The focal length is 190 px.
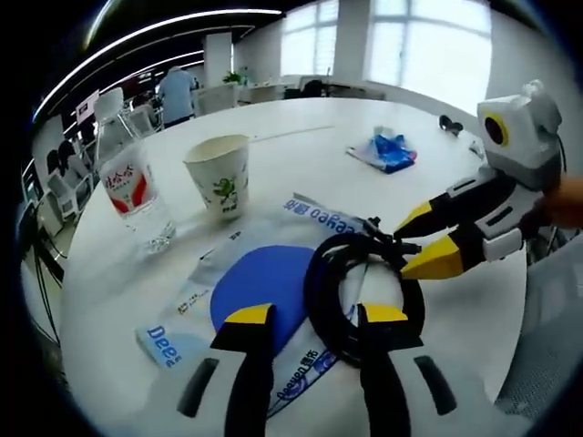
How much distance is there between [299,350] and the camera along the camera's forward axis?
4.42 inches

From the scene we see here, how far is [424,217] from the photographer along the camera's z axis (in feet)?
0.494

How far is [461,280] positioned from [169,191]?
0.423m

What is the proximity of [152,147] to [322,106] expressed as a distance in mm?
716

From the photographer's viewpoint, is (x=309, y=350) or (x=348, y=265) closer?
(x=309, y=350)

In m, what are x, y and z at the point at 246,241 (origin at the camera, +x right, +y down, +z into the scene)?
(-0.060, 0.016, 0.173)

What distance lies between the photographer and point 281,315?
0.414 ft

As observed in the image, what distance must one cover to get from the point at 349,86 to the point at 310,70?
1433 mm

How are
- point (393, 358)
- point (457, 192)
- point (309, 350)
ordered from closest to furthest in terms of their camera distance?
point (393, 358), point (309, 350), point (457, 192)

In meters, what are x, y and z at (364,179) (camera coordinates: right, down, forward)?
(0.084, -0.070, 0.286)

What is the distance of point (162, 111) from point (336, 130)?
2452 mm

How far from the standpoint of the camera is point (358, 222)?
0.184 m

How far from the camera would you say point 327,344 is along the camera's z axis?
0.113 m

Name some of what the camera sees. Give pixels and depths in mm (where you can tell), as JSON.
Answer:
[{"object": "glossy black cable", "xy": [363, 300]}, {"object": "table", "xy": [301, 155], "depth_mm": 340}, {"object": "shiny clear plastic bag", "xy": [274, 300]}]

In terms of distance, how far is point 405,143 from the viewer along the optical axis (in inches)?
14.39

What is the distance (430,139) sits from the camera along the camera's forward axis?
54.1cm

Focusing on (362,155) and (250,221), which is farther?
(362,155)

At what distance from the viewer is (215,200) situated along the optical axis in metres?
0.182
